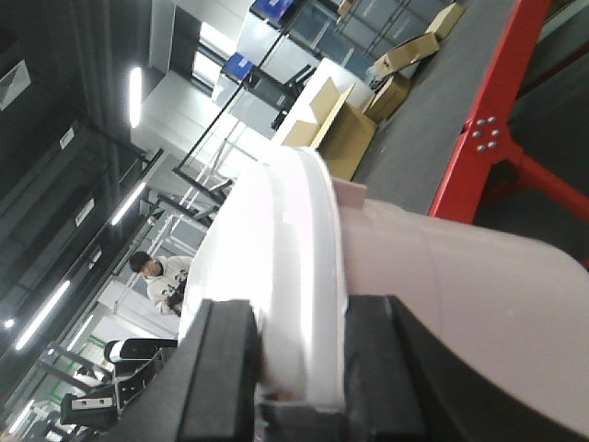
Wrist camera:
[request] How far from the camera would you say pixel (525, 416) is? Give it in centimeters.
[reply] 6.9 centimeters.
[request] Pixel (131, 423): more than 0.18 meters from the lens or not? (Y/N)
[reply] N.
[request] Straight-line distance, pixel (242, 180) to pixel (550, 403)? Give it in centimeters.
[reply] 13.5 centimeters.
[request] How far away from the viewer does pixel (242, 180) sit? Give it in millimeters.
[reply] 193 millimeters.
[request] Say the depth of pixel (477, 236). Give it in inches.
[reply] 6.9 inches.
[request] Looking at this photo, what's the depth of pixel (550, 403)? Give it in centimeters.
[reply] 14.6 centimeters.
